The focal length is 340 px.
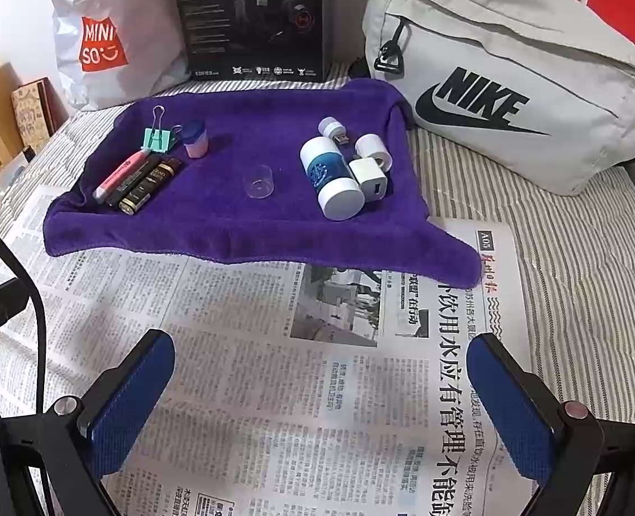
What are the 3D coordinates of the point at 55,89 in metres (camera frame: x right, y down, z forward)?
(-0.643, -0.395, 0.579)

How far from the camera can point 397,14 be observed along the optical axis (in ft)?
0.96

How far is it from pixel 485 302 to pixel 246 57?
435 mm

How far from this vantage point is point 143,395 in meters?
0.08

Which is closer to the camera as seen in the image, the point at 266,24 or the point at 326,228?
the point at 326,228

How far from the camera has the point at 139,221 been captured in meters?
0.25

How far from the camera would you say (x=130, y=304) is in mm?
248

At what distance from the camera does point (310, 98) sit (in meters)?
0.36

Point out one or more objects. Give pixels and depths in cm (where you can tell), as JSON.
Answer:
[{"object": "purple towel", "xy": [224, 224], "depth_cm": 24.5}, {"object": "white-and-blue bottle", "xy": [329, 178], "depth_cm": 27.0}, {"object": "white charger", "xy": [368, 180], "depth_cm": 27.8}, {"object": "grey Nike bag", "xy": [510, 77], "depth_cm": 26.2}, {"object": "clear cup", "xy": [257, 180]}]

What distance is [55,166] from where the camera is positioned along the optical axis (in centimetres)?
36.8

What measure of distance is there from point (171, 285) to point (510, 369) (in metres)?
0.25

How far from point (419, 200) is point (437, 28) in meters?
0.20

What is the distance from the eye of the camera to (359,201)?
0.28 meters

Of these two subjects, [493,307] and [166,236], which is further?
[166,236]

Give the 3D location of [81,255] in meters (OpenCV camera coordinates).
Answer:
(-0.230, 0.002, 0.278)

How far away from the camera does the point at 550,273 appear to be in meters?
0.26

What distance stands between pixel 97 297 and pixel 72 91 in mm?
404

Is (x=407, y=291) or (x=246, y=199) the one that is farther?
(x=246, y=199)
